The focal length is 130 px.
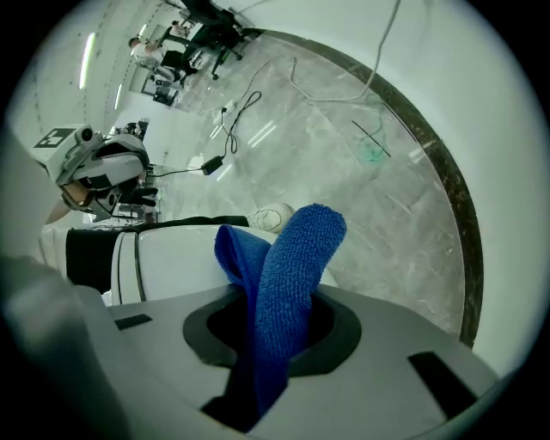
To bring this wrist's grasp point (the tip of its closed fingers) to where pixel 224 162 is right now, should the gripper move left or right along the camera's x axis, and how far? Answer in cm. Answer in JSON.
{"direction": "left", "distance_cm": 29.7}

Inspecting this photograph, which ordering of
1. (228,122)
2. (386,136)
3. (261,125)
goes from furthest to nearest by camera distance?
(228,122) → (261,125) → (386,136)

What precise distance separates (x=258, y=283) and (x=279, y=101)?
0.712 m

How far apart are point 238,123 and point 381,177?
0.772m

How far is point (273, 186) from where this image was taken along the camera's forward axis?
50.7cm

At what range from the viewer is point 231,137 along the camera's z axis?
685 mm

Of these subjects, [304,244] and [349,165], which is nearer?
[304,244]

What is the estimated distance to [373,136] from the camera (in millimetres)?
292

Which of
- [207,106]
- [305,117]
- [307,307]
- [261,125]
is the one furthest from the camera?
[207,106]

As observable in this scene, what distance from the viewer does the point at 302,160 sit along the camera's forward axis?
43.3 cm

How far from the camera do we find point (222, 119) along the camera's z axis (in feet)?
2.474

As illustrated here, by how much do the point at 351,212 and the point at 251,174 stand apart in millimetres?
451

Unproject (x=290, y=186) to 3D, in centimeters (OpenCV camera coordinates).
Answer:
(5.6, -11.3, 46.2)

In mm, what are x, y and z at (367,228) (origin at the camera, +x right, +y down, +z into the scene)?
(256, 28, 318)

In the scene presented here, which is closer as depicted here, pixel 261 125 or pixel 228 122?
pixel 261 125

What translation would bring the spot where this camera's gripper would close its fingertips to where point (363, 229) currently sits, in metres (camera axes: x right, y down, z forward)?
(0.254, -0.020, 0.219)

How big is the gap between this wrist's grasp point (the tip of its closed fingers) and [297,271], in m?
0.051

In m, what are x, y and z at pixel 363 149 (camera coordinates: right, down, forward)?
(0.260, -0.201, 0.314)

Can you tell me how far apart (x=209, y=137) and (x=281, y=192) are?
32.87 inches

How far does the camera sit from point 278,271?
6.7 centimetres

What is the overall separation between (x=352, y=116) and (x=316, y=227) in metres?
0.467

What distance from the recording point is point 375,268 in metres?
0.299

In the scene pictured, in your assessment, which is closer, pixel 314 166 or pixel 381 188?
pixel 381 188

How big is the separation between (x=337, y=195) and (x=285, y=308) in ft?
1.239

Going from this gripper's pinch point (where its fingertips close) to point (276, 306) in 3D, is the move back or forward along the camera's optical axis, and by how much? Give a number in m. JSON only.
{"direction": "back", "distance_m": 0.048}

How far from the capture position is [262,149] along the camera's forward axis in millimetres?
543

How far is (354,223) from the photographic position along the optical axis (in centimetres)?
34.0
